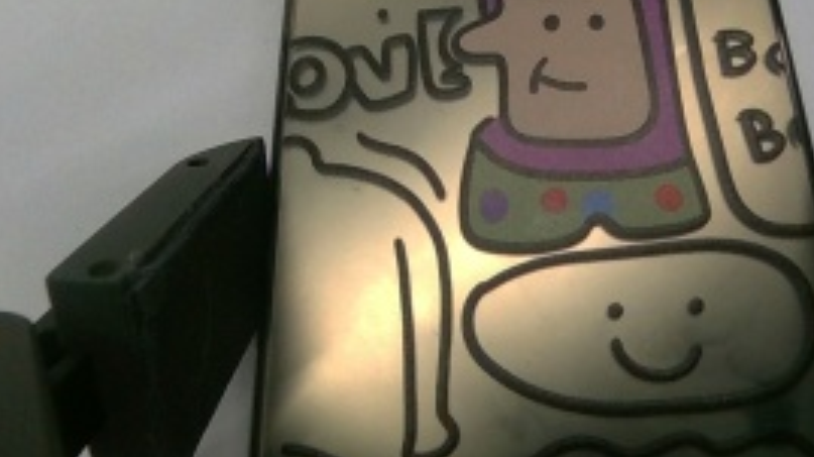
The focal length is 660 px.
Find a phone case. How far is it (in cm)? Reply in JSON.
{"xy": [558, 355], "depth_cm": 7.6}
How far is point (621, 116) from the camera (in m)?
0.086
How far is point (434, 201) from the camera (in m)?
0.083
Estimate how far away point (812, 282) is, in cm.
7.9
